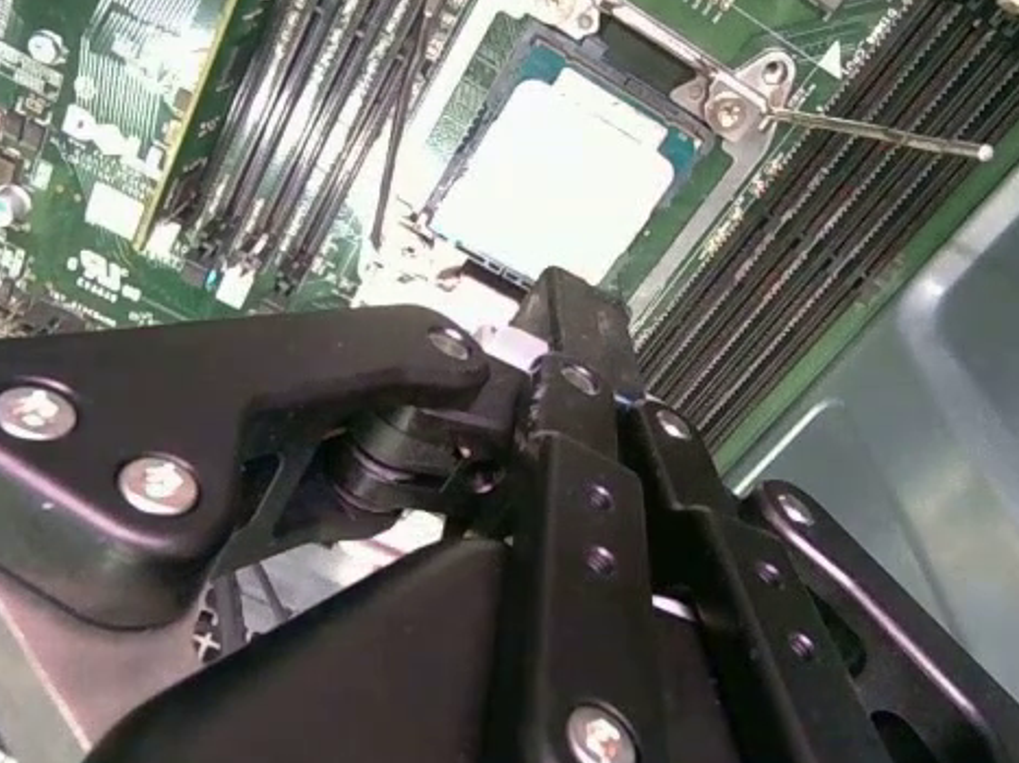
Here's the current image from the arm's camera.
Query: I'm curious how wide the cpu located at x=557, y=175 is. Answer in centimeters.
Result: 4.4 cm or so.
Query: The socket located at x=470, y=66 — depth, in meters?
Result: Depth: 0.201 m.
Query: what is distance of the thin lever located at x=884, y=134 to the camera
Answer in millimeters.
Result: Approximately 198 mm.
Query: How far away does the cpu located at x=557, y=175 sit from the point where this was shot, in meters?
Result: Maybe 0.207 m.
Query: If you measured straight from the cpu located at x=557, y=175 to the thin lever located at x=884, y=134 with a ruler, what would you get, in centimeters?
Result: About 7.6 cm, straight-line.
